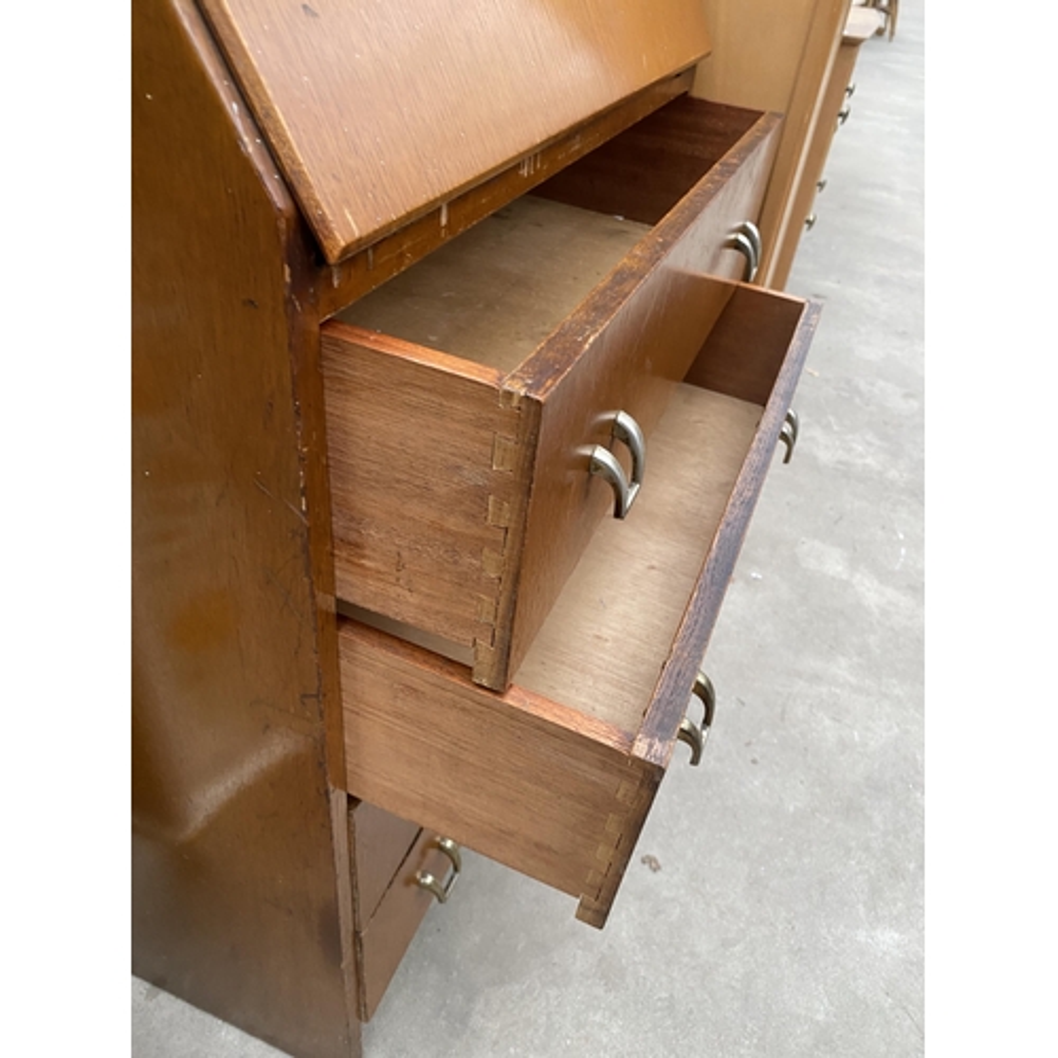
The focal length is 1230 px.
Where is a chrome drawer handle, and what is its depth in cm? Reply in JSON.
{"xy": [616, 470], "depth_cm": 79.9}
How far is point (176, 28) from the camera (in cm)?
59.1
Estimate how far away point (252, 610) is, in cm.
79.9
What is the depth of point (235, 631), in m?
0.821
